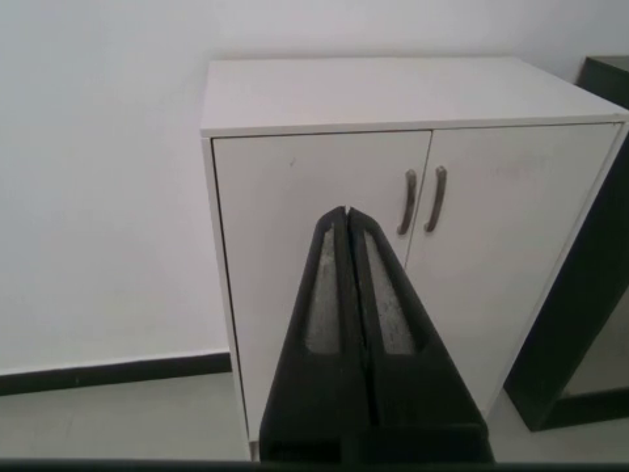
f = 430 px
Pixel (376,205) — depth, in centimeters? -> 50.4 cm.
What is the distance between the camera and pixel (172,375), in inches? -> 40.2 in.
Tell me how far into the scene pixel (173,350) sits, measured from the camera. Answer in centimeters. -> 98.9 cm.
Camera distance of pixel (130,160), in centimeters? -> 70.6 cm.
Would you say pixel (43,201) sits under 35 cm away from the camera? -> No.
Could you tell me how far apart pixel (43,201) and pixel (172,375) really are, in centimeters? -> 50.7 cm.
